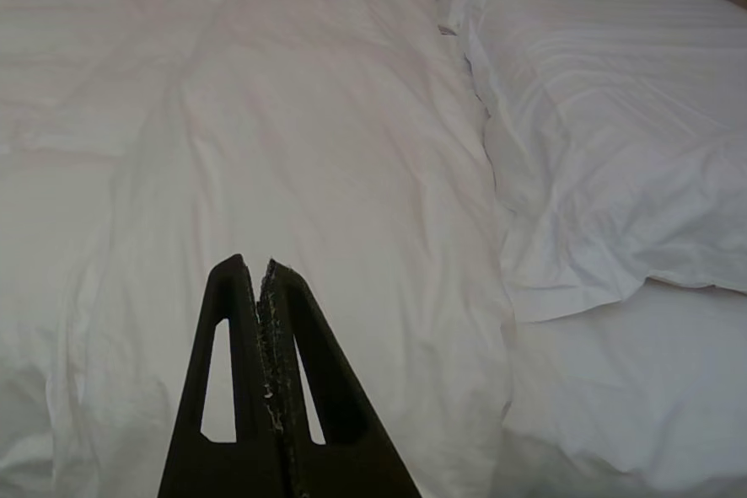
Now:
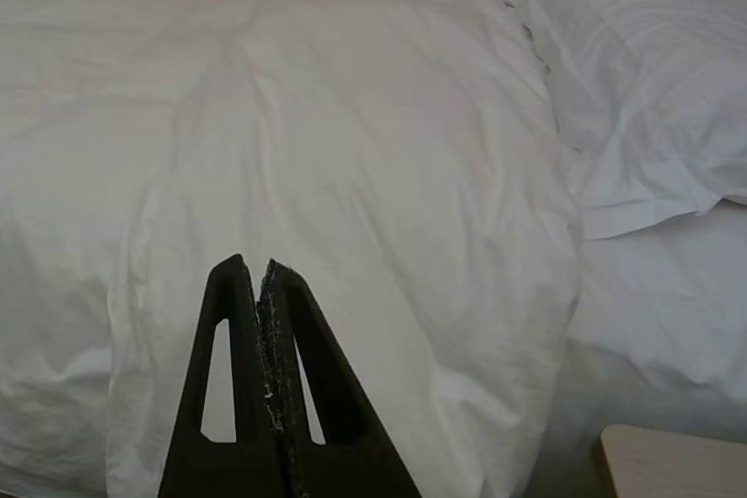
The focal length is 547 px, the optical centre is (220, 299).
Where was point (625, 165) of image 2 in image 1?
[556, 246]
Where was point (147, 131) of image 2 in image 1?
[85, 196]
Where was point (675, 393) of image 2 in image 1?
[601, 478]
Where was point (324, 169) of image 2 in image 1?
[264, 257]
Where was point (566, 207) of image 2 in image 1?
[501, 304]
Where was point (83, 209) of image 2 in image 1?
[18, 291]
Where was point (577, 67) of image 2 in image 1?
[514, 122]
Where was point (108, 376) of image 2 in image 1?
[50, 464]
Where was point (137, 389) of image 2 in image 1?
[81, 480]
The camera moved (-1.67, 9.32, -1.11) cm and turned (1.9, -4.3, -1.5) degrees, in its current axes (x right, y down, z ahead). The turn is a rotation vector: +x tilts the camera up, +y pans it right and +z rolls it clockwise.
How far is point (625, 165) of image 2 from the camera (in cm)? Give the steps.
In image 1: (556, 246)
Lens distortion: small
With the camera's turn undone = (556, 246) rotated by (-1.9, 4.3, 1.5) degrees = (616, 272)
Disparity in y = 272 - 165 = 107 px
Pixels from centre = 272 - 299 = -27 px
Depth = (focal length * move down - pixels from centre * move ahead) / disparity = (547 * 9.32 - (-27) * (-1.11)) / 107 = (5098.04 - 29.97) / 107 = 5068.07 / 107 = 47.4 cm
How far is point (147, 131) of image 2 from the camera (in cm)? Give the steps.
In image 1: (85, 196)
Lens distortion: small
With the camera's turn undone = (85, 196) rotated by (-1.9, 4.3, 1.5) degrees = (131, 213)
Disparity in y = 213 - 131 = 82 px
Pixels from centre = 213 - 299 = -86 px
Depth = (focal length * move down - pixels from centre * move ahead) / disparity = (547 * 9.32 - (-86) * (-1.11)) / 82 = (5098.04 - 95.46) / 82 = 5002.58 / 82 = 61.0 cm
